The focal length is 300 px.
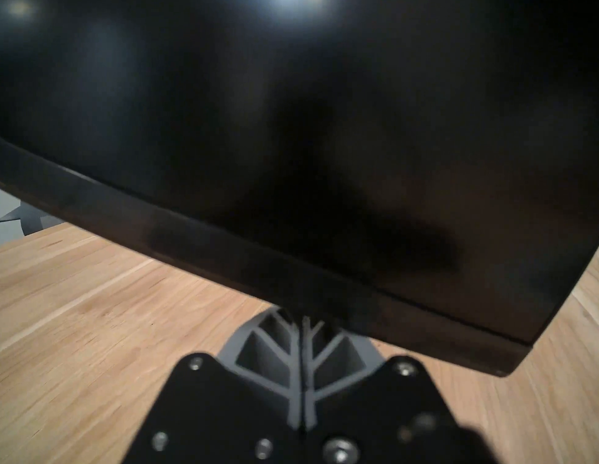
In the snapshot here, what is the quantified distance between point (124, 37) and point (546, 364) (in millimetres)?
278

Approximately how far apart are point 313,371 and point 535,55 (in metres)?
0.099

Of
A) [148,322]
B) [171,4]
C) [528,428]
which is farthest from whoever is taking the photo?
[148,322]

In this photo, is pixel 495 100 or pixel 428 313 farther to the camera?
pixel 428 313

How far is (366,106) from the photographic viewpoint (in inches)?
2.71

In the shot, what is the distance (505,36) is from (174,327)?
0.256 metres

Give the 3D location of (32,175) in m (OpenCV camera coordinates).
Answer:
(-0.079, -0.016, 0.077)

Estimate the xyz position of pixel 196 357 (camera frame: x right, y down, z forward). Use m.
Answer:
(-0.027, 0.033, 0.077)

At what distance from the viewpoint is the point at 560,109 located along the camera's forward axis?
2.57 inches

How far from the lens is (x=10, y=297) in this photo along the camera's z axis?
0.258m

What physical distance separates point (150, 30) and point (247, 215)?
5.2 centimetres

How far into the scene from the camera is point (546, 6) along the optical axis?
5.7 cm

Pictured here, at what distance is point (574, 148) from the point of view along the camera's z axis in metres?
0.069

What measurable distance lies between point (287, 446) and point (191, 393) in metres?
0.026

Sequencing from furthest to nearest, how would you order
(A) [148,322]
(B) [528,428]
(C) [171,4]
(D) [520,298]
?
(A) [148,322], (B) [528,428], (D) [520,298], (C) [171,4]

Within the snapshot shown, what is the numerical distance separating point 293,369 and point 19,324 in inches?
11.18

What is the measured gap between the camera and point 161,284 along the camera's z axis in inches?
11.64

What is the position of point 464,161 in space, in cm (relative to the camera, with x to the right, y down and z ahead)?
(4.2, -1.8, 7.2)

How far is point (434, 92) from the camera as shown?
67 millimetres

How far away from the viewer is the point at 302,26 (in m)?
0.064

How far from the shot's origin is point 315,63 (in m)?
0.066

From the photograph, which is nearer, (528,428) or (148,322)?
(528,428)

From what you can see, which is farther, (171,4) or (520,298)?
(520,298)
